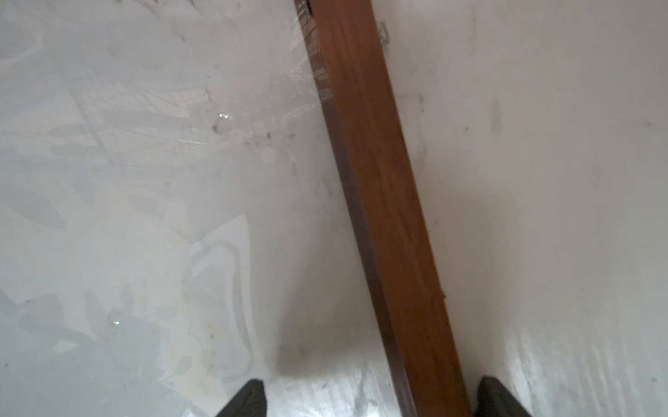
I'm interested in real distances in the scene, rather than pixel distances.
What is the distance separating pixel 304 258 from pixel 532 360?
7.6 cm

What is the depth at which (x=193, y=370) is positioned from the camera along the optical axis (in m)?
0.113

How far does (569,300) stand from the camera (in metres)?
0.082

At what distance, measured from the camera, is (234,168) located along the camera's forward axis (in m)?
0.106

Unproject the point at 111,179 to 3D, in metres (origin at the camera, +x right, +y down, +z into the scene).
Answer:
(-0.076, -0.009, 0.117)

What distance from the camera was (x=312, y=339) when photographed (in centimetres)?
10.2

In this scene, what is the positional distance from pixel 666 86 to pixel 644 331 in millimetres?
65

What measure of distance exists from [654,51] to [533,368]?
0.090m

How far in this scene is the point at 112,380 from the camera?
121 millimetres

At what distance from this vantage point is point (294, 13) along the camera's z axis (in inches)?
3.88

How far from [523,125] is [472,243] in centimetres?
3.5

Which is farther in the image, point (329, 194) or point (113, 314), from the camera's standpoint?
point (113, 314)

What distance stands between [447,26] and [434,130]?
28 mm

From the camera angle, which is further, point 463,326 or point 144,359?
point 144,359

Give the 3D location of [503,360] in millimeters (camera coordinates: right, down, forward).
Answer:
(52, 44, 87)

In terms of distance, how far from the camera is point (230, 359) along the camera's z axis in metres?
0.109

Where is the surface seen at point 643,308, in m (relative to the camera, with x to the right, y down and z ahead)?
(0.089, 0.027, 0.077)

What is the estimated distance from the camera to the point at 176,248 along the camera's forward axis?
4.41 inches

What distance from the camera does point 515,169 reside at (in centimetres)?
8.4

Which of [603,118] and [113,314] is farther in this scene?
[113,314]

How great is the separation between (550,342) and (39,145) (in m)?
0.182
